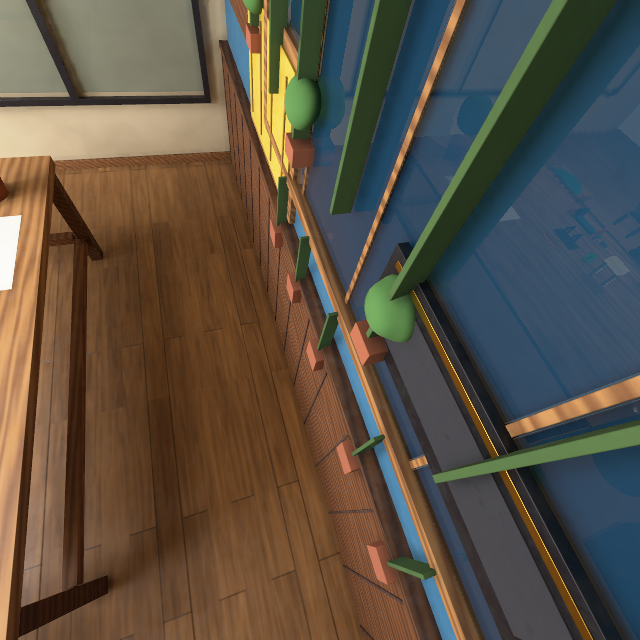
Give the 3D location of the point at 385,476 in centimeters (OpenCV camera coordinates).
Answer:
(22.1, 52.9, 114.6)

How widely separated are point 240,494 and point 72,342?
4.294 feet

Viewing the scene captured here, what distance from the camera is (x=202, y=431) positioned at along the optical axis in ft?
6.74

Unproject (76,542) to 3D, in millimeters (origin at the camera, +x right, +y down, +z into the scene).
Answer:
(-1094, 1000, 1523)

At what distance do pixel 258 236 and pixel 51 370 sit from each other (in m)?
1.59

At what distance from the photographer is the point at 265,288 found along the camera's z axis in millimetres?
2636

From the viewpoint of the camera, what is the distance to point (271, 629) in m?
1.65

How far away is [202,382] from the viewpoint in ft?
7.22

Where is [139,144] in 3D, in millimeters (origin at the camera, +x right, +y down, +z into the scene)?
(-1583, -1539, 2971)

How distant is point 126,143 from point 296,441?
286.9cm

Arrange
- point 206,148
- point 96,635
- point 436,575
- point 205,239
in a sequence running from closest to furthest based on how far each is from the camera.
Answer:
point 436,575
point 96,635
point 205,239
point 206,148

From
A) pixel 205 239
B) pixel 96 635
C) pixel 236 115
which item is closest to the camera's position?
pixel 96 635

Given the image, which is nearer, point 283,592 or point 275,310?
point 283,592

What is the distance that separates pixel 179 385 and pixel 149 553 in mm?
890

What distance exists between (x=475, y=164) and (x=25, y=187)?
2287 millimetres

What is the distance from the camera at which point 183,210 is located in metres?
2.91

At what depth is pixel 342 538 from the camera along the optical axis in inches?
67.97

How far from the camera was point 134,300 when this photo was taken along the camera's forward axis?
7.952ft

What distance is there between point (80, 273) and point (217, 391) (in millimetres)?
1175

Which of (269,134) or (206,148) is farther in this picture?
(206,148)

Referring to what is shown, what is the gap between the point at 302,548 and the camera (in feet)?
6.01

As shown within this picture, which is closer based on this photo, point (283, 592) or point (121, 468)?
point (283, 592)

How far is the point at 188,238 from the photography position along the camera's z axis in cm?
277.1
